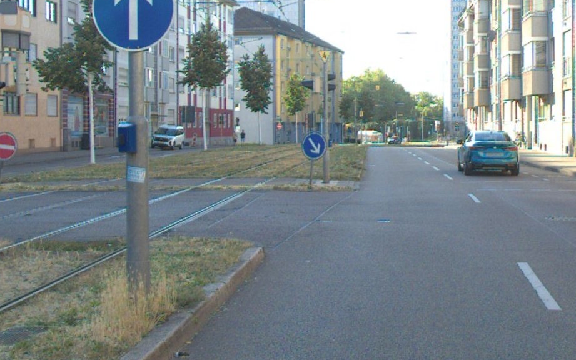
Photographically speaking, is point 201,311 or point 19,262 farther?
point 19,262

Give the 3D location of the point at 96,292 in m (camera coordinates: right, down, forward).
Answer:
(-1.62, 0.91, 8.91)

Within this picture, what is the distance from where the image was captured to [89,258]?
39.8 ft

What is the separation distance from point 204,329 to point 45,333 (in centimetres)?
112

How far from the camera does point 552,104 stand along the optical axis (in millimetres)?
51849

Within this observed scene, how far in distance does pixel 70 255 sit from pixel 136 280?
2536 millimetres

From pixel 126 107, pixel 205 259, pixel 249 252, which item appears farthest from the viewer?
pixel 126 107

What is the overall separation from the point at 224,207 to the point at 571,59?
1225 inches

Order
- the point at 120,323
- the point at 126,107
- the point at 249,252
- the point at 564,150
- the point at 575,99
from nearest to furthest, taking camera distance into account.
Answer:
1. the point at 120,323
2. the point at 249,252
3. the point at 575,99
4. the point at 564,150
5. the point at 126,107

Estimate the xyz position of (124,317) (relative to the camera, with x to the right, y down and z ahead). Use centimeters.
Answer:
(-108, 88, 697)

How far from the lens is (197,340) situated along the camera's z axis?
736cm

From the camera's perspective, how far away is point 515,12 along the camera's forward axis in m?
61.8

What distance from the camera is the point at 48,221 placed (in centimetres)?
1643

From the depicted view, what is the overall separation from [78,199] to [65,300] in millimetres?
13299

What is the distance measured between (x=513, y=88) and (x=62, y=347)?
57.7m

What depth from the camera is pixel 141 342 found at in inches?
269

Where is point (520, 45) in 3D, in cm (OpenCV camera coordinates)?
(1445, -800, 6178)

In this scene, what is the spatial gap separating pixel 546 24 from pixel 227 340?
47825 millimetres

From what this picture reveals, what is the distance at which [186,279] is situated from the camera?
930 centimetres

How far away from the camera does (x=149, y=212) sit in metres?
17.8

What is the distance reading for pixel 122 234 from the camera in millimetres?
14285

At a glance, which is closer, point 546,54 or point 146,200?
point 146,200

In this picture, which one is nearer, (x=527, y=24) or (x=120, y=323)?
(x=120, y=323)
